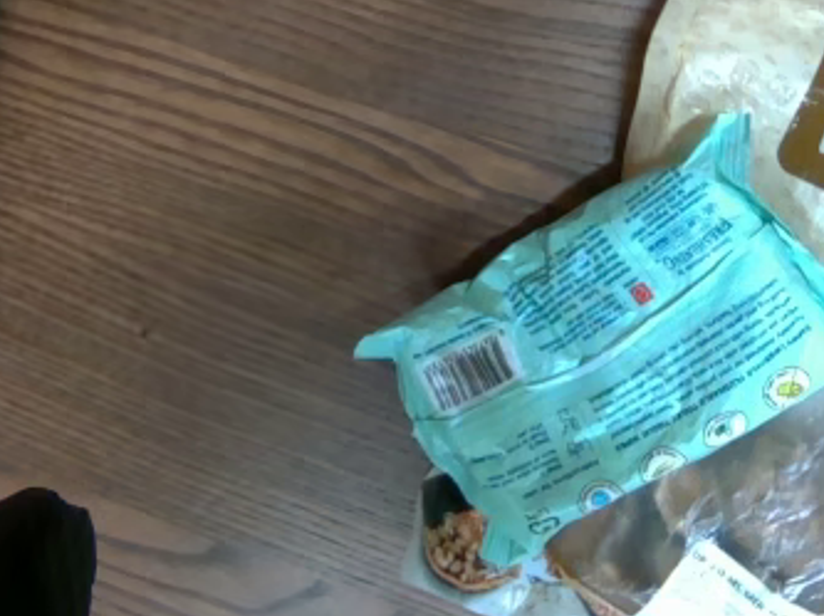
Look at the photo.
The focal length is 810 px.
Longest visible extent of the teal packet seen at <656, 322>?
a. 11.3 centimeters
b. 22.5 centimeters
a
Tell me the distance from the camera to the teal packet seen at <656, 322>.
a. 21.4 centimeters
b. 13.1 centimeters
c. 8.1 centimeters
a
Determine the physical width of the teal packet seen at <656, 322>.
a. 7.4 centimeters
b. 29.1 centimeters
c. 14.7 centimeters
d. 3.7 centimeters
a
